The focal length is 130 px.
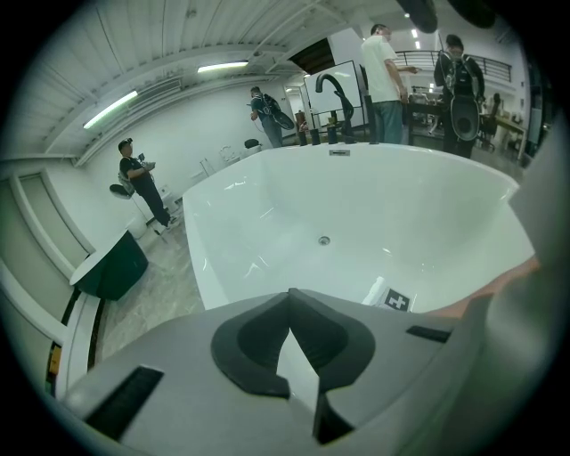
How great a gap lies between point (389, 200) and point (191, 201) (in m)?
1.04

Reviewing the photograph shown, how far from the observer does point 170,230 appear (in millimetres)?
1861

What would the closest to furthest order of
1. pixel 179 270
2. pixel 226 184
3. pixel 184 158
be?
pixel 226 184 → pixel 179 270 → pixel 184 158

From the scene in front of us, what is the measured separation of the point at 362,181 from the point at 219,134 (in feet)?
13.53

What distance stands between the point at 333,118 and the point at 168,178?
5097 millimetres

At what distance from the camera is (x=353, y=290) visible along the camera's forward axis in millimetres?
518

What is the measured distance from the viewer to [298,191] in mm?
858

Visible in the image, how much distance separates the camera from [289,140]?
408.9 cm

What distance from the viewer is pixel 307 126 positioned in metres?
4.96

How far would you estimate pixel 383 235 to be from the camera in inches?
22.24

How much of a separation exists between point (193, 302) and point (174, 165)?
11.963 ft

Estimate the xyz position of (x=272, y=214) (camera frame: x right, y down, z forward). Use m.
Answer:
(-0.111, -0.099, 1.049)

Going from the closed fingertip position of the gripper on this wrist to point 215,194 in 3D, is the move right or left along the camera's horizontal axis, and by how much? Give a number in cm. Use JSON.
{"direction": "left", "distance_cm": 50.3}

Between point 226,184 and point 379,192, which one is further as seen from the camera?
point 226,184

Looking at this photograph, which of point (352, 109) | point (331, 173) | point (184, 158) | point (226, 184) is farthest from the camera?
point (184, 158)

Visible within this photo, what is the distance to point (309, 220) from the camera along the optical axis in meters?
0.88

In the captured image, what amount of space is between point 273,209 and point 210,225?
496 millimetres

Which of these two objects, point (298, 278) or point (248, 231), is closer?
point (298, 278)

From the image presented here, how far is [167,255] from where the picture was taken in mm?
1315

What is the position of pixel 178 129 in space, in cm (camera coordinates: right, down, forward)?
(-275.4, -247.3, 242.7)

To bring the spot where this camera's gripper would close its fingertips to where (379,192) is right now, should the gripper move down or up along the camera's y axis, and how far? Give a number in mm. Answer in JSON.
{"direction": "up", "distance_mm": 200}

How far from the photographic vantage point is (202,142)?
9.592 ft

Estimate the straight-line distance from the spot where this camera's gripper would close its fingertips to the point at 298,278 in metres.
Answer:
0.55

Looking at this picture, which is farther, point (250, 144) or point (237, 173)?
point (250, 144)

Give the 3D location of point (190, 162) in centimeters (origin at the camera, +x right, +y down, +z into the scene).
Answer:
(-256.5, -170.4, 292.9)

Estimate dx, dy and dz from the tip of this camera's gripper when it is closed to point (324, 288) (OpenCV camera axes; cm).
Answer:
(15.9, 22.1, 45.2)

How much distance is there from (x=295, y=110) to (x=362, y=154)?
222.62 inches
